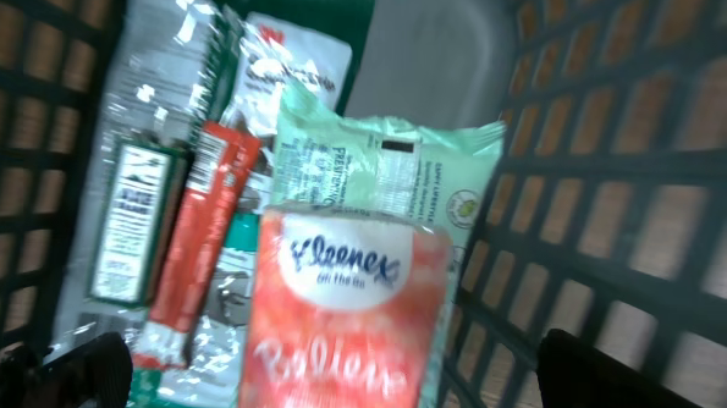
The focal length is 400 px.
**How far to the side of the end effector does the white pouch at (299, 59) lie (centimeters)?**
2.0 cm to the left.

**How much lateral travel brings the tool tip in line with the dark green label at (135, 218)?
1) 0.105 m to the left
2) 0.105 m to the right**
1

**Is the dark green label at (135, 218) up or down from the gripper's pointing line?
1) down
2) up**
1

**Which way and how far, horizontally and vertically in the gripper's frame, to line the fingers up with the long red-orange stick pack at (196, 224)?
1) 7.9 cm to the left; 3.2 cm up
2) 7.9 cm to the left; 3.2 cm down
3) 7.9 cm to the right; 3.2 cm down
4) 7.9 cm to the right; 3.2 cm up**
2

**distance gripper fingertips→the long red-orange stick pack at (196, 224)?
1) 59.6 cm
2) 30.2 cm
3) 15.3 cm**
3

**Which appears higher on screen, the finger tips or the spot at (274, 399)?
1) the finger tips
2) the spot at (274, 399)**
1

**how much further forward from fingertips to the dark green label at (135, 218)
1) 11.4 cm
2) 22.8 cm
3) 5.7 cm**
1

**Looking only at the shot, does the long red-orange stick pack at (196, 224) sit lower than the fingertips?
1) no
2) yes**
1

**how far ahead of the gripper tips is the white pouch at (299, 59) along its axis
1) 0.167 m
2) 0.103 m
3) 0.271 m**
1

